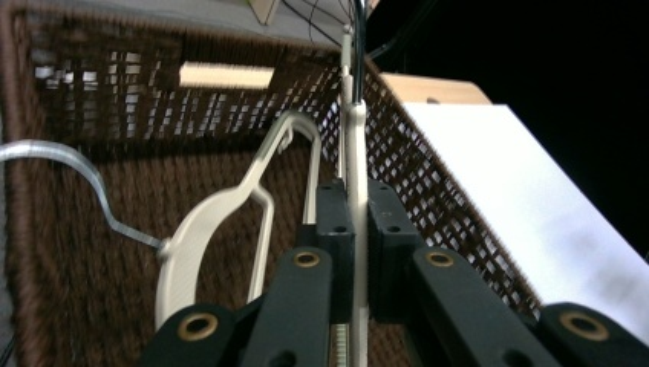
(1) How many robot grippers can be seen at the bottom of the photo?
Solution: There is one gripper.
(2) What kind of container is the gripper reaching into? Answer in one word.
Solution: Basket
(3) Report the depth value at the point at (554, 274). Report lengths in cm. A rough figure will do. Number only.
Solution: 47
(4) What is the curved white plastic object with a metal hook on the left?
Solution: A clothes hanger
